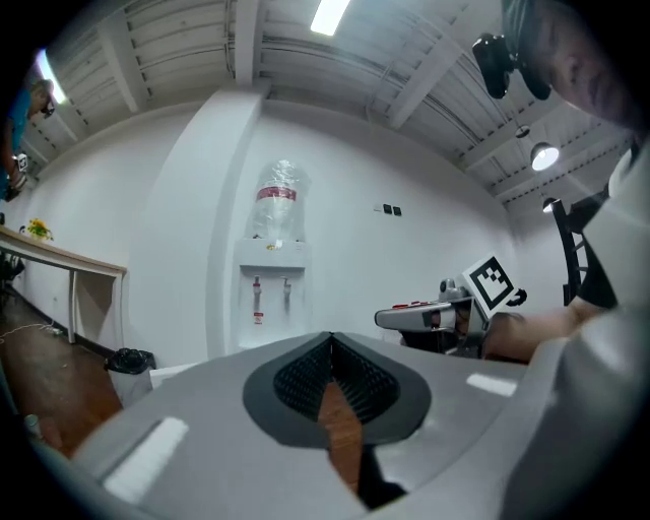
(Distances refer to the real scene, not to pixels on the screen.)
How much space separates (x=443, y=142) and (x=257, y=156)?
3150mm

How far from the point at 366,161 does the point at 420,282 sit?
137.4cm

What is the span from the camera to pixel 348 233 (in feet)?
3.985

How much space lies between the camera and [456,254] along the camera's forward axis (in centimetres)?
162.6

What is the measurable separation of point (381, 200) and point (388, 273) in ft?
2.341

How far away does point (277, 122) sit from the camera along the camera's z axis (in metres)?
1.274

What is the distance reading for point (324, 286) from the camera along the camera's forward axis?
106.4 cm

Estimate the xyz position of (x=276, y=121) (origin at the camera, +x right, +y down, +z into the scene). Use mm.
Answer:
(-552, -1468, 1276)

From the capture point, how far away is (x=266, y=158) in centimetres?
114.4

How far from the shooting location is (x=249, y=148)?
43.96 inches

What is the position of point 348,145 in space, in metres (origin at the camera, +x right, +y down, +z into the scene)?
(0.228, -1.230, 1.453)

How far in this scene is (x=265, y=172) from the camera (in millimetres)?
694

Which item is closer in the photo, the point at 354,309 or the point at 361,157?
the point at 354,309

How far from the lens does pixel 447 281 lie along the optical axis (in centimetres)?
20.5

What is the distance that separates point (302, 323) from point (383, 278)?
0.867m

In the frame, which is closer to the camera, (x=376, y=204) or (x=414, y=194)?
(x=376, y=204)

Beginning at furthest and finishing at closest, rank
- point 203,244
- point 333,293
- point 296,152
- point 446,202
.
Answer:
point 446,202
point 296,152
point 333,293
point 203,244

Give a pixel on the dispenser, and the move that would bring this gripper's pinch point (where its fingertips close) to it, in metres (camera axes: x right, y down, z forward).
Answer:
(271, 306), offset (-0.224, 0.133, 0.441)
